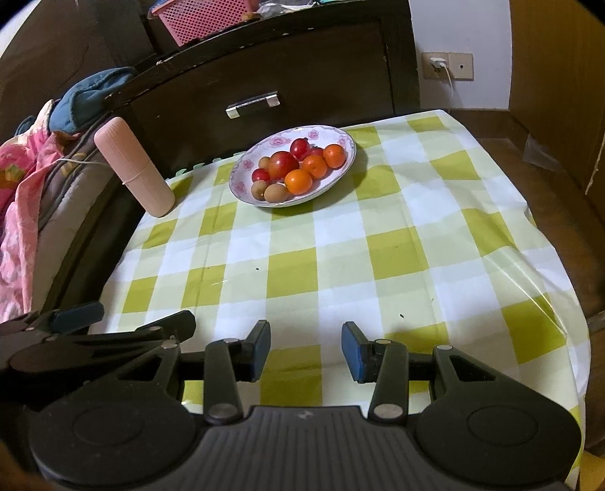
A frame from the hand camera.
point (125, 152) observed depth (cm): 33.4
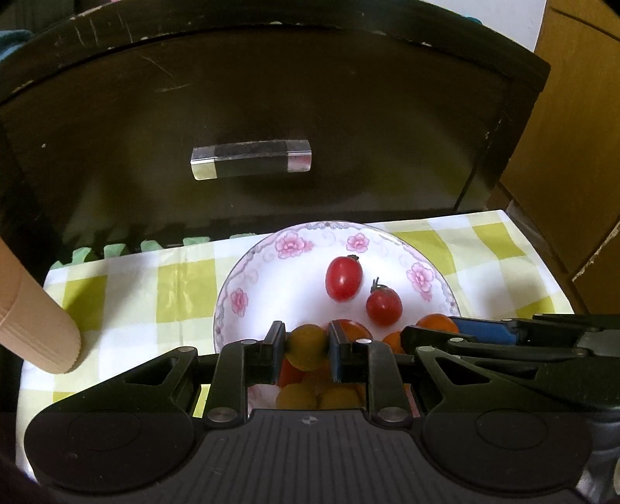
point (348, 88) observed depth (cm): 18.4
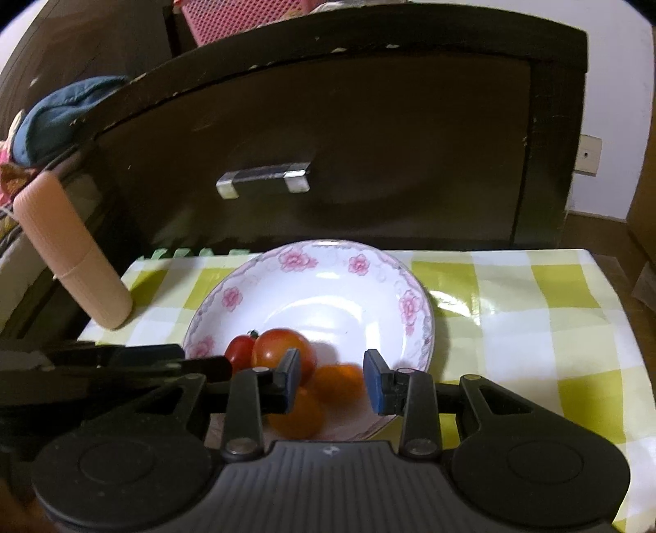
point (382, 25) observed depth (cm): 14.9
